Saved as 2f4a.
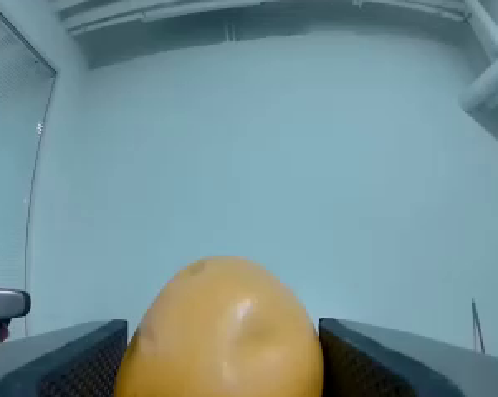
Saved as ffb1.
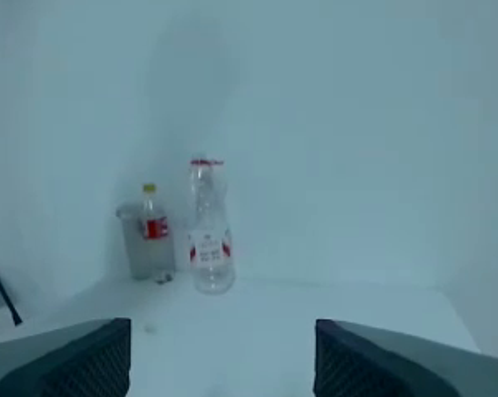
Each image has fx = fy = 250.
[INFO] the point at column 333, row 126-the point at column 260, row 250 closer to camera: the point at column 333, row 126
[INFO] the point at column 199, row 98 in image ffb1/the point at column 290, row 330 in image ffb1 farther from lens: the point at column 199, row 98 in image ffb1
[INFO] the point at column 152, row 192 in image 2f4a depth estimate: 1.4 m
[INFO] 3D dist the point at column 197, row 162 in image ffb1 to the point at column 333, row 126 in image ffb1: 0.3 m
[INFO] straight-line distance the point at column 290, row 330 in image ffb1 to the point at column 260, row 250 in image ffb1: 0.2 m
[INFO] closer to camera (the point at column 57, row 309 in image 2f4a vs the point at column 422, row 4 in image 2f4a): the point at column 57, row 309 in image 2f4a
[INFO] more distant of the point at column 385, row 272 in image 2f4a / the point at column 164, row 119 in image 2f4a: the point at column 164, row 119 in image 2f4a
